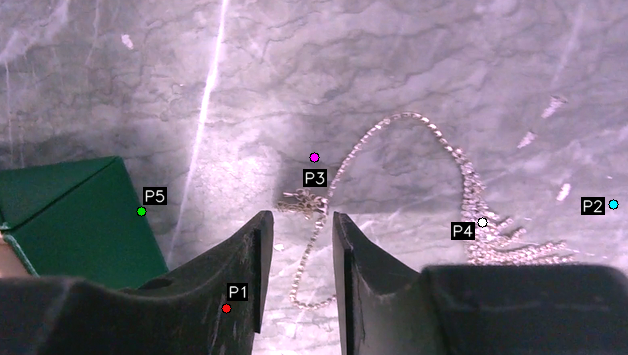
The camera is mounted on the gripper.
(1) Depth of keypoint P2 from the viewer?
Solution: I'd say 149 millimeters.
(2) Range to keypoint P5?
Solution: 164 millimeters from the camera.
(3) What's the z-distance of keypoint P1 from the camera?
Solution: Roughly 73 millimeters from the viewpoint.
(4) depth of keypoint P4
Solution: That's 157 millimeters.
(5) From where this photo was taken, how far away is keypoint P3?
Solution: 148 millimeters from the camera.
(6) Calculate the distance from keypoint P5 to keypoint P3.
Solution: Around 87 millimeters, point to point.
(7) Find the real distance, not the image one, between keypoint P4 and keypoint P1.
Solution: About 127 millimeters.
